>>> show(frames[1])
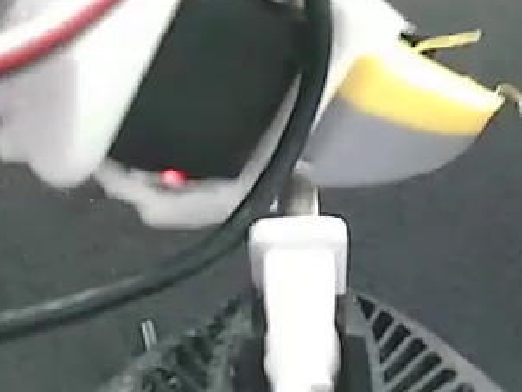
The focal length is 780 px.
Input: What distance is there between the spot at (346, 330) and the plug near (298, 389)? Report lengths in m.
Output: 0.011
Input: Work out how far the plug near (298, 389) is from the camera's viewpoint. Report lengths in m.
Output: 0.111
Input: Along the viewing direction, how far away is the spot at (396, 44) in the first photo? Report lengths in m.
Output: 0.143
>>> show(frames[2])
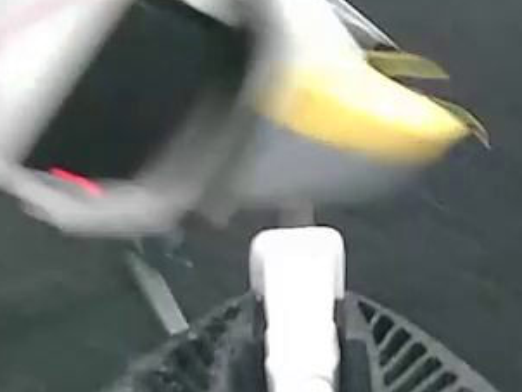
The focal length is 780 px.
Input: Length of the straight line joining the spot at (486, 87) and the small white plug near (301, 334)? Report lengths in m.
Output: 0.210
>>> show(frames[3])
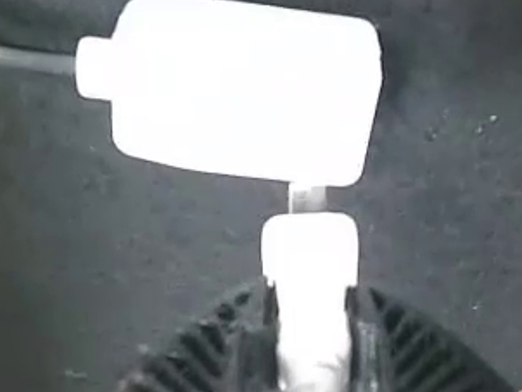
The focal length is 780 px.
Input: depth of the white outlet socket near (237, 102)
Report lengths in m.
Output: 0.145
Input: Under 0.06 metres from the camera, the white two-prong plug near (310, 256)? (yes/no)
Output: no
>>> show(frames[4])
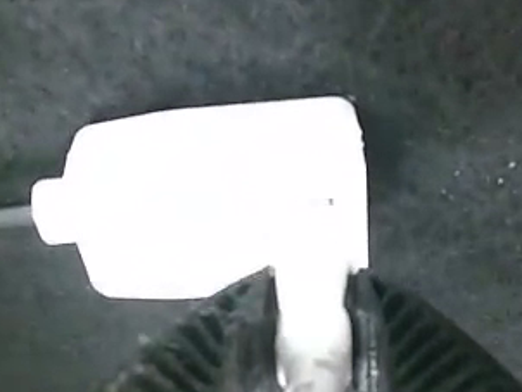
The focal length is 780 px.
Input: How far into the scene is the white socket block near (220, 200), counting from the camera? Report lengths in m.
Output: 0.134
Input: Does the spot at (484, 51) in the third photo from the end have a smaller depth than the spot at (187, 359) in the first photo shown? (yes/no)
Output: no
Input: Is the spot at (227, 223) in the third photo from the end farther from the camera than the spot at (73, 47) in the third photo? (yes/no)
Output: yes
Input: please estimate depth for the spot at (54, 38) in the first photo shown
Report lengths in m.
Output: 0.118
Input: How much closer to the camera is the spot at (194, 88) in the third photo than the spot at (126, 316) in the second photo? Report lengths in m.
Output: 0.083
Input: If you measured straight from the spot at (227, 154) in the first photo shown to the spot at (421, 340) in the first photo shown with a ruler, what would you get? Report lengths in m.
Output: 0.056
